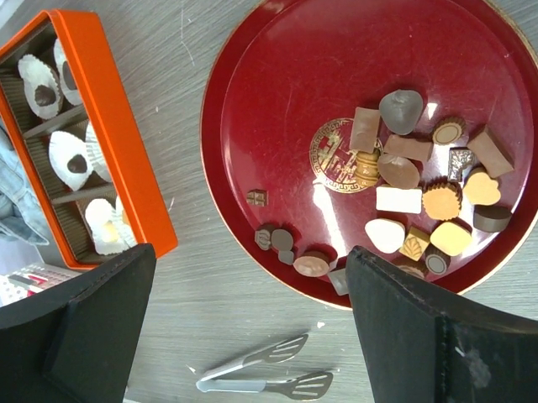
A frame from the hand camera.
The Euclidean distance from the gripper fingertips to the chocolate seen at (398, 170) is 19.8 cm.
The forward distance from the fingertips along the gripper's pointing direction to the red dish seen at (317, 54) is 22.3 cm.
